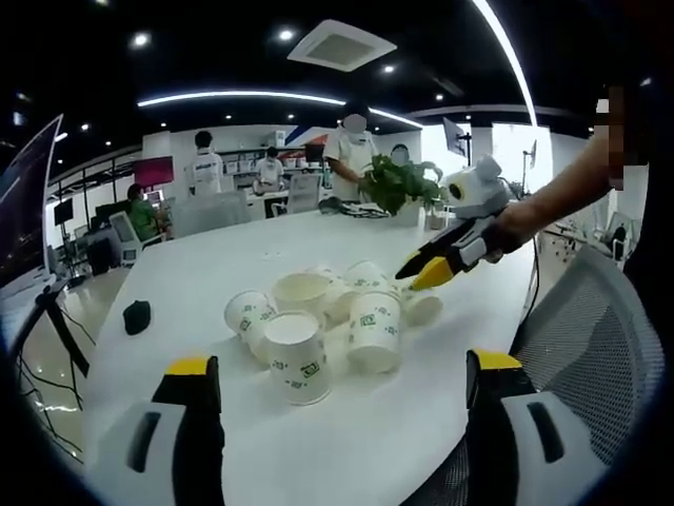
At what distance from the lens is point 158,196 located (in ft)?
6.900

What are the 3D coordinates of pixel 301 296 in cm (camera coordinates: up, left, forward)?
(-5.1, 4.6, 25.0)

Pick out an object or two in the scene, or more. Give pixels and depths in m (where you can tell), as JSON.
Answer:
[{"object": "grey mesh chair", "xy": [590, 348]}, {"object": "white table", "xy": [211, 264], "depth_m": 0.569}, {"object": "potted plant", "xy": [400, 190], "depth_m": 0.839}]

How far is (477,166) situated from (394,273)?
1.013 feet

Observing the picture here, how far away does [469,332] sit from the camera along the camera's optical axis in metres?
0.282

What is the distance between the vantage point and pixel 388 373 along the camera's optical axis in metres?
0.232

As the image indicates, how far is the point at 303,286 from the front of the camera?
27.9 centimetres

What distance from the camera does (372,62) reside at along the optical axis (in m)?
2.717

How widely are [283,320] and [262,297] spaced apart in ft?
0.295

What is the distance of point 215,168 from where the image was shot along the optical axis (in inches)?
78.32

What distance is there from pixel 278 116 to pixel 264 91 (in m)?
1.906

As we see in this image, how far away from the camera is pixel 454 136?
188.0 centimetres

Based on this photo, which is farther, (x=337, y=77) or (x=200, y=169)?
(x=337, y=77)

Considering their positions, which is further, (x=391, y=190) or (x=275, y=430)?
(x=391, y=190)

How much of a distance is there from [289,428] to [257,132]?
588.2cm

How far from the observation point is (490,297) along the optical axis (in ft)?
1.186

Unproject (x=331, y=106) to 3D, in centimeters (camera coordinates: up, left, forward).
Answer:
(371.1, 27.2, 479.5)
